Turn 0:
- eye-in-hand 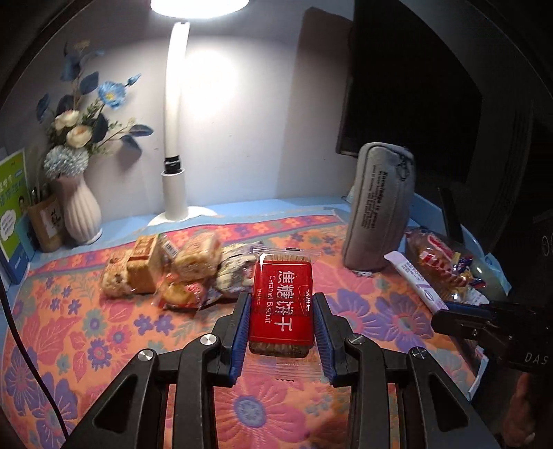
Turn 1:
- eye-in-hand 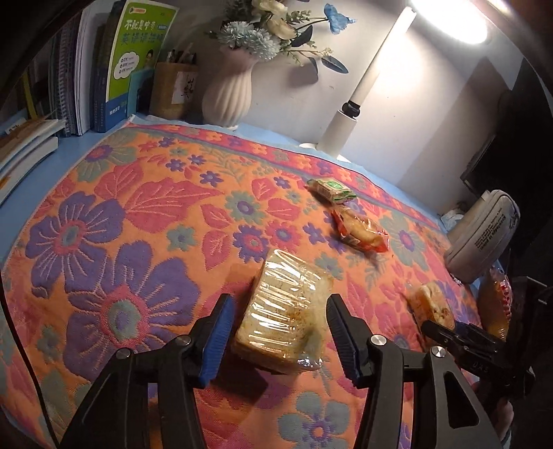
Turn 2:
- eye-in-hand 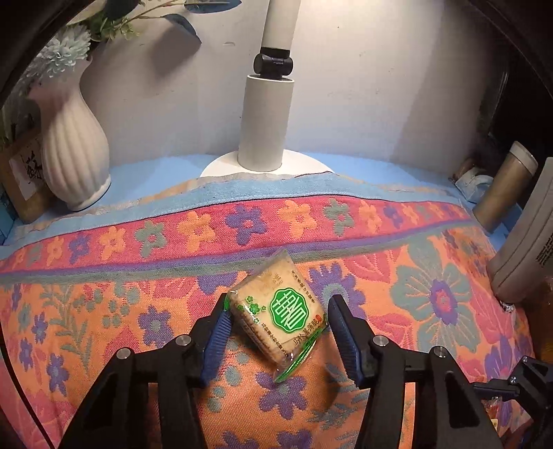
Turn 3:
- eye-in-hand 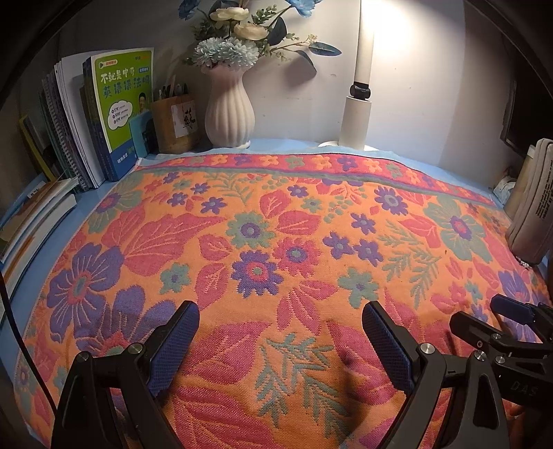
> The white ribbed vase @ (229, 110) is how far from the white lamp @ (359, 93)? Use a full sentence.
distance from the white lamp @ (359, 93) to the white ribbed vase @ (229, 110) is roughly 226 millimetres
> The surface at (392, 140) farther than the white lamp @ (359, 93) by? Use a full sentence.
The extra depth of the surface at (392, 140) over the white lamp @ (359, 93) is 113 millimetres.
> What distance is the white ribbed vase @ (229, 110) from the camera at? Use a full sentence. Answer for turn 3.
Relative to the camera, the white ribbed vase @ (229, 110) sits at a depth of 305 millimetres.
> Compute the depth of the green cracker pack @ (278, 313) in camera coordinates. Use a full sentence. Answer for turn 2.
The green cracker pack @ (278, 313) appears at a camera distance of 105 millimetres.
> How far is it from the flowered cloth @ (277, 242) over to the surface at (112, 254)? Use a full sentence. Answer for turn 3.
distance from the flowered cloth @ (277, 242) to the surface at (112, 254) is roughly 169 millimetres
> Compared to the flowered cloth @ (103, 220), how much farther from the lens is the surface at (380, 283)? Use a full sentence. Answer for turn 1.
Along the optical axis, the surface at (380, 283) is offset behind the flowered cloth @ (103, 220) by 87 millimetres.
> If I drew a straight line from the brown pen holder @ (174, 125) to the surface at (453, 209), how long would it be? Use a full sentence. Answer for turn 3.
distance from the brown pen holder @ (174, 125) to the surface at (453, 209) is roughly 516 millimetres
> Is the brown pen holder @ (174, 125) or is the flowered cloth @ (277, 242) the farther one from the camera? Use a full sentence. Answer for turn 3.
For the brown pen holder @ (174, 125) versus the flowered cloth @ (277, 242), the deeper object is the brown pen holder.
